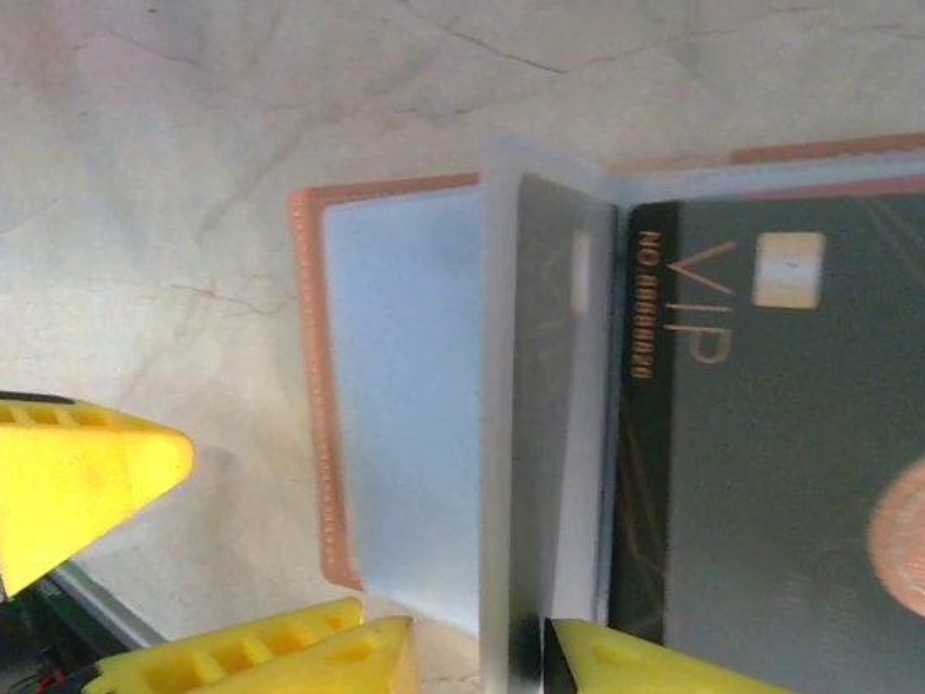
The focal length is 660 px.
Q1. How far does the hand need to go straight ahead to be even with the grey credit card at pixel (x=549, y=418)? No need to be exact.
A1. Around 2 cm

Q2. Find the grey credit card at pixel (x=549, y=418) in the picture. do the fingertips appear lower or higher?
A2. Lower

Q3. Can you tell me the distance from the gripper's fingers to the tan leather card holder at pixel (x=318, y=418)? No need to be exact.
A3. Around 11 cm

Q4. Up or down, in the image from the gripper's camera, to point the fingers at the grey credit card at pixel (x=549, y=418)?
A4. Up

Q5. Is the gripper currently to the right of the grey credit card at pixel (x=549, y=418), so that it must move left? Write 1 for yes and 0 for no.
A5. 0

